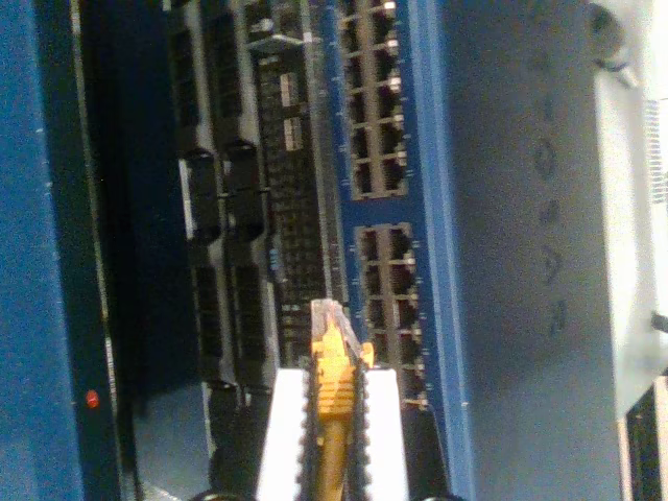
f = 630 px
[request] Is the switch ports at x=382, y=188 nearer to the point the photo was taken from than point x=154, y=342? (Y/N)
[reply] Y
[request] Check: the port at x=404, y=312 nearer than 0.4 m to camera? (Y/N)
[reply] Y
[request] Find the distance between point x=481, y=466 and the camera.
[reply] Along the camera's viewing axis, point x=481, y=466 is 0.259 m out.
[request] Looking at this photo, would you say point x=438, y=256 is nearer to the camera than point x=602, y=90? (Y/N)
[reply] Y
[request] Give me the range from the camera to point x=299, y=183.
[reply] The distance between the camera and point x=299, y=183 comes out to 0.263 m.
